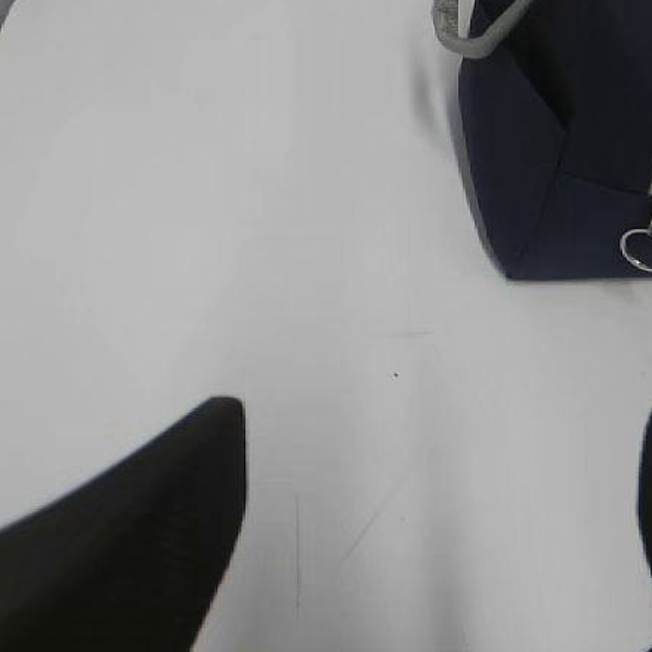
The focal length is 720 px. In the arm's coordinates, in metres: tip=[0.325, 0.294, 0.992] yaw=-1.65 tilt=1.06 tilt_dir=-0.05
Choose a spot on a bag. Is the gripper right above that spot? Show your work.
Bag: at (598, 123)
Going straight down, the gripper lands: below the picture
Error right in the picture ≈ 0.069 m
Error up in the picture ≈ 0.231 m
Picture right, in the arm's axes = (cos(yaw), sin(yaw)) = (cos(-1.65), sin(-1.65)) = (-0.079, -0.997)
Picture up, in the arm's axes = (-sin(yaw), cos(yaw)) = (0.997, -0.079)
Move = error right × picture right + error up × picture up = 0.069 × (-0.079, -0.997) + 0.231 × (0.997, -0.079) = (0.225, -0.087) m
Target = tip + move = (0.325, 0.294) + (0.225, -0.087) = (0.550, 0.207) m
Distance to move = √(0.225² + (-0.087)²) = 0.241 m
Lined up (within 0.02 m)? 0.241 ≥ 0.02, so no
